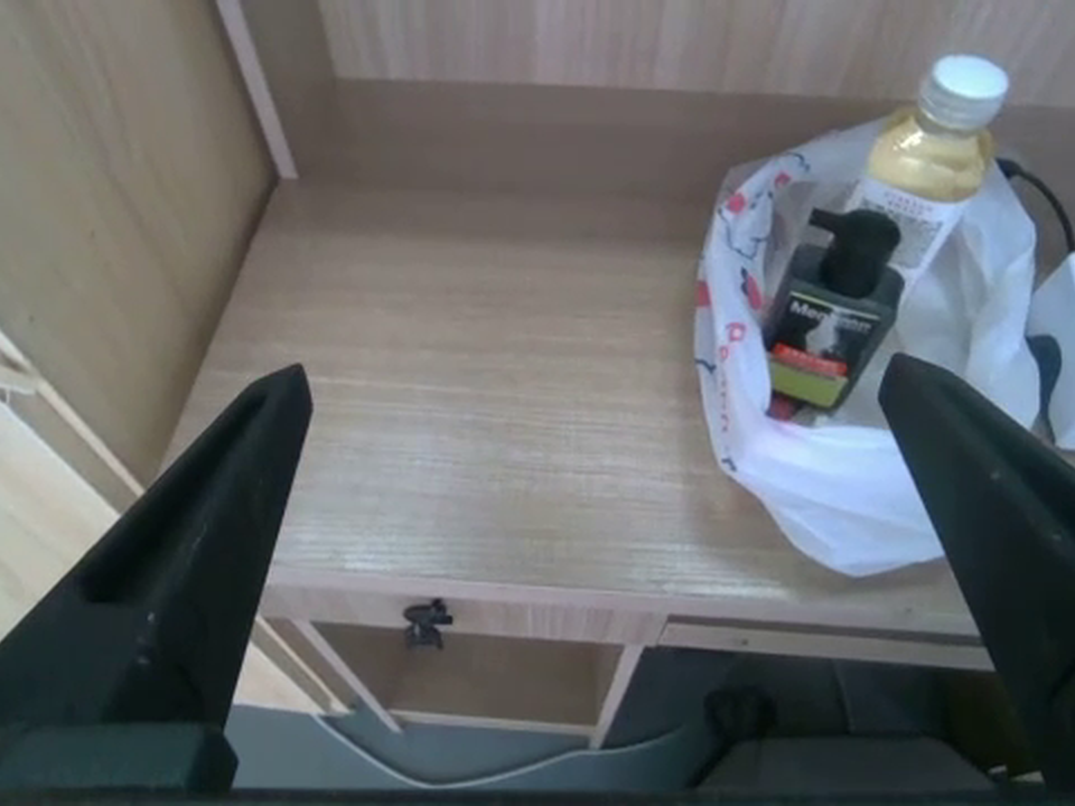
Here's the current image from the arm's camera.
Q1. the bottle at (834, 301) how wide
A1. 6.3 centimeters, roughly.

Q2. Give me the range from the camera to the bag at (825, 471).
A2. Estimated at 36.8 centimeters.

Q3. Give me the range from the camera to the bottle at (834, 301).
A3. I'd estimate 40.7 centimeters.

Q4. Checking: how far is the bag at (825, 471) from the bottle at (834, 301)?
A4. About 10.1 centimeters apart.

